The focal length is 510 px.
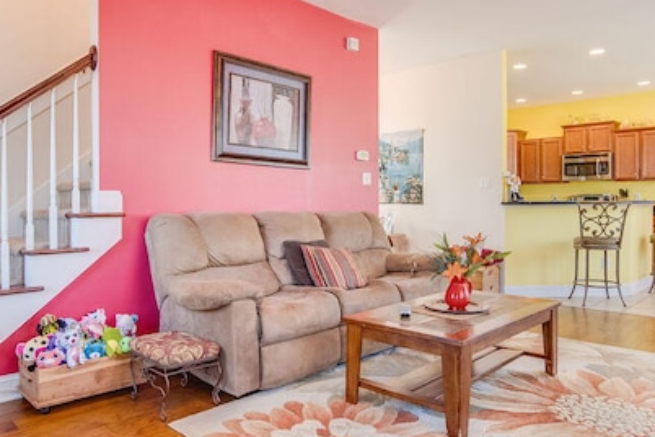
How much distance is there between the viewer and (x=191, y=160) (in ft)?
11.8

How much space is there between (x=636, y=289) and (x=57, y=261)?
5.86 metres

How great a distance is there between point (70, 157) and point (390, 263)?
2638 mm

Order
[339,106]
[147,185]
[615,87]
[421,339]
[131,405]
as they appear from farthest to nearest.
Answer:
[615,87]
[339,106]
[147,185]
[131,405]
[421,339]

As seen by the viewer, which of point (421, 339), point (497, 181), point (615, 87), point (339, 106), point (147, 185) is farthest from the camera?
point (615, 87)

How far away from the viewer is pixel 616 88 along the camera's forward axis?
758 cm

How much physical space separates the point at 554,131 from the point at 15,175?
8.23m

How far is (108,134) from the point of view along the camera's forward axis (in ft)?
10.4

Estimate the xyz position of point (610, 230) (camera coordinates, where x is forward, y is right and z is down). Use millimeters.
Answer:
(5487, 3152, 135)

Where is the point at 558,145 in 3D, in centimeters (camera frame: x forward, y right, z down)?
(858, 401, -126)

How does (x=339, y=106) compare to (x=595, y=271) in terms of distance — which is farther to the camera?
(x=595, y=271)

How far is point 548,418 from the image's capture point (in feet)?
7.82

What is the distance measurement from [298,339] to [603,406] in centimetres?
162

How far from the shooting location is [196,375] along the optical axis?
9.54 feet

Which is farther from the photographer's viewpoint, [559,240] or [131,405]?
[559,240]

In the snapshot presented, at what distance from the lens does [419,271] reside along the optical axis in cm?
396

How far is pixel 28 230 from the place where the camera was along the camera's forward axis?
2830 mm

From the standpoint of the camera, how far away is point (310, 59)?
4.35 metres

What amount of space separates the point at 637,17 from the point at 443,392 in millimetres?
4248

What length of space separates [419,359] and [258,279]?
3.89 feet

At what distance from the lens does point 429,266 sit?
3.94m

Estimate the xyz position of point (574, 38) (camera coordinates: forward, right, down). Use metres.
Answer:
(5.20, 2.61, -1.90)
